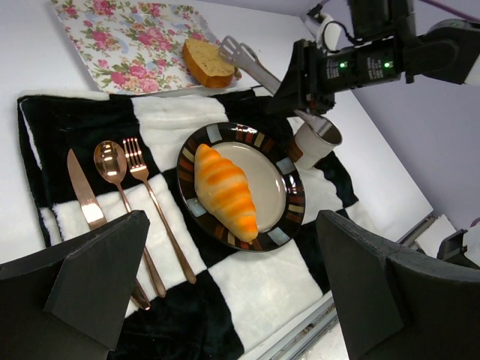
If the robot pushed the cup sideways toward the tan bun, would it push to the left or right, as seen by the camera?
Left.
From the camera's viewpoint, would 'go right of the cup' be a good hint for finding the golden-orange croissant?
No.
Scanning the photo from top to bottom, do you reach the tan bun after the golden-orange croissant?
No.
